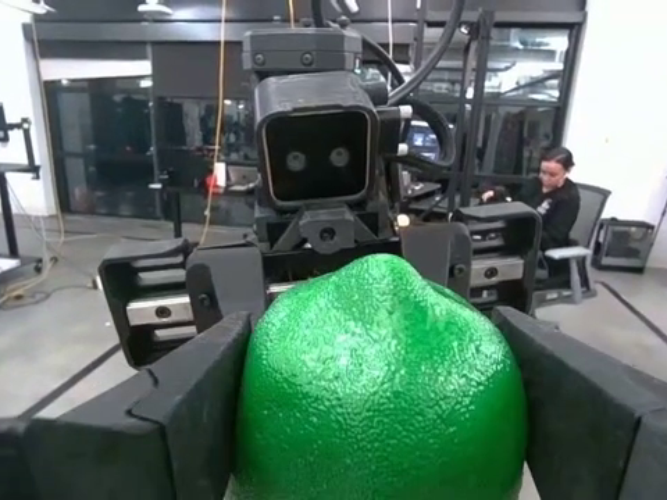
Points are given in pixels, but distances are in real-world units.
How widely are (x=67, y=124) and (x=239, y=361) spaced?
623.2cm

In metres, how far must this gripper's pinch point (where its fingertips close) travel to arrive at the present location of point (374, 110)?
0.10

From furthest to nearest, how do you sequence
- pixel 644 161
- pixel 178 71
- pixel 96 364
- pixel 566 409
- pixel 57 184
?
1. pixel 57 184
2. pixel 178 71
3. pixel 644 161
4. pixel 96 364
5. pixel 566 409

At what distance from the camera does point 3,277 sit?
3.73m

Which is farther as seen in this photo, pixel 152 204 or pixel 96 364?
pixel 152 204

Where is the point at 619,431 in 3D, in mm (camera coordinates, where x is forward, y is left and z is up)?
(63, -40, -26)

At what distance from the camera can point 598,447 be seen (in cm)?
6.7

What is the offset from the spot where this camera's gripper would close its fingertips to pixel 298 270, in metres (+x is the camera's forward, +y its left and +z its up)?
(0.075, 0.023, 0.012)

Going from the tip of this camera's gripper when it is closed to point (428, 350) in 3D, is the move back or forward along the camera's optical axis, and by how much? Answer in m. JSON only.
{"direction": "back", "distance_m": 0.029}

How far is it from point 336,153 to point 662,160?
5.10 meters

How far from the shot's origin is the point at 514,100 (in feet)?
15.74

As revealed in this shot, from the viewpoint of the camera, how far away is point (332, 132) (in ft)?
0.58

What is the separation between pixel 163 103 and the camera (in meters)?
4.84

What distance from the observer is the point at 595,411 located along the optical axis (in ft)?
0.22

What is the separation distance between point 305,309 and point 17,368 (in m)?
3.30

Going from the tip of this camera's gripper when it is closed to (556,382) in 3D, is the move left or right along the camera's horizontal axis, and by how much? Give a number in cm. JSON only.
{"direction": "right", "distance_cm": 3.0}

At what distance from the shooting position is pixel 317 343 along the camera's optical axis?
0.268 ft

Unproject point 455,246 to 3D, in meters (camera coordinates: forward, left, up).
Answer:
(0.170, -0.045, 0.001)

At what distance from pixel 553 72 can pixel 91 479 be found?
17.816ft

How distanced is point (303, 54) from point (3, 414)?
280.8 centimetres

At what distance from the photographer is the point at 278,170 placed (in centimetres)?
18.1

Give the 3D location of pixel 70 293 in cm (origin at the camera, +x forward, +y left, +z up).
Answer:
(379.4, 226.3, -37.6)

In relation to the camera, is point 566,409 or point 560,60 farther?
point 560,60

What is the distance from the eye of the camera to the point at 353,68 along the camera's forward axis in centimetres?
22.9

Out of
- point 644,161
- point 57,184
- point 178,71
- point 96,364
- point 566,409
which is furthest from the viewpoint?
point 57,184

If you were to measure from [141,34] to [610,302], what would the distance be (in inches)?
209.35

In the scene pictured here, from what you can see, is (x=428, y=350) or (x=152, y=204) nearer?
(x=428, y=350)
